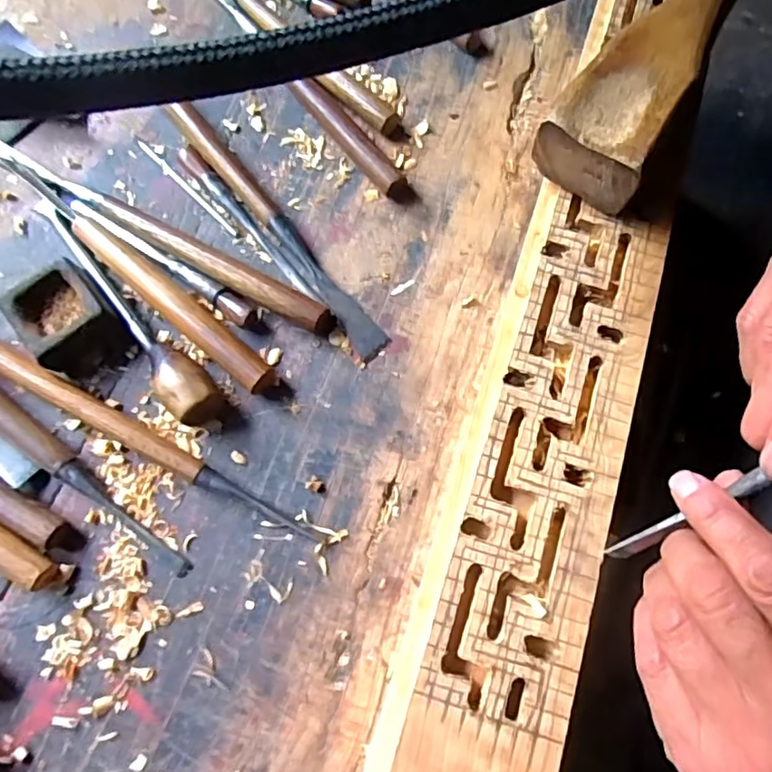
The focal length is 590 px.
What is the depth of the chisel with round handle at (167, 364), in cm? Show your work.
Edges: (38, 209), (226, 416)
True size ≈ 16.4 cm
Size in the image = √((226 − 38)² + (416 − 209)²) = 280 px
Distance from the camera = focal length × true size / size in the image = 590 × 16.4 / 280 = 34.6 cm
